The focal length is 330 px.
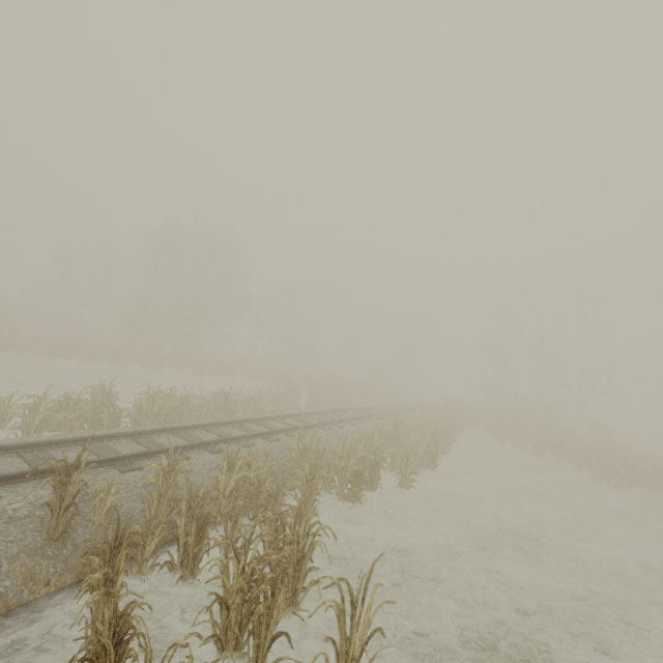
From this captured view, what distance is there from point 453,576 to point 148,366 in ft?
88.2

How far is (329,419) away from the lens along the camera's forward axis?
17203 millimetres

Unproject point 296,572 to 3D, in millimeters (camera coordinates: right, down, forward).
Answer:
(-560, 3888, 5352)

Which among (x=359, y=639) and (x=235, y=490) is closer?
(x=359, y=639)

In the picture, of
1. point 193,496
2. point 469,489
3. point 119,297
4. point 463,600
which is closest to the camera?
point 193,496

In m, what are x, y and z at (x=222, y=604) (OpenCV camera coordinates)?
(-1.45, 3.63, 4.41)

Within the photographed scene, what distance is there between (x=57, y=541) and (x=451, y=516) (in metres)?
10.1

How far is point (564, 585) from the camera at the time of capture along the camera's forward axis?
7859 millimetres

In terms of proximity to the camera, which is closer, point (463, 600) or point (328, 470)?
point (463, 600)

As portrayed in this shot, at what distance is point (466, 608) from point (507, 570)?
2.32 metres

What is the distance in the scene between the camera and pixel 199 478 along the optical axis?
804 cm

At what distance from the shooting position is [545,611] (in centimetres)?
681

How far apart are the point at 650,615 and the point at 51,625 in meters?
11.4

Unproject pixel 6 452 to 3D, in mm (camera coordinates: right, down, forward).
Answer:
(-6934, 2577, 7078)

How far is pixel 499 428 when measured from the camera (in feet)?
76.0

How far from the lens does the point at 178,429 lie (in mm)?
10570

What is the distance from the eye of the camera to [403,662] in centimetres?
505

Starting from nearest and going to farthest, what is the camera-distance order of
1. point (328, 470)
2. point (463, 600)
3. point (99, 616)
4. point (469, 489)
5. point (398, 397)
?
point (99, 616)
point (463, 600)
point (328, 470)
point (469, 489)
point (398, 397)

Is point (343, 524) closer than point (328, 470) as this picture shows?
Yes

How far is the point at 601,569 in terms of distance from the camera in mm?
8930

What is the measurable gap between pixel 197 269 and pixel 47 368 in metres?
14.2
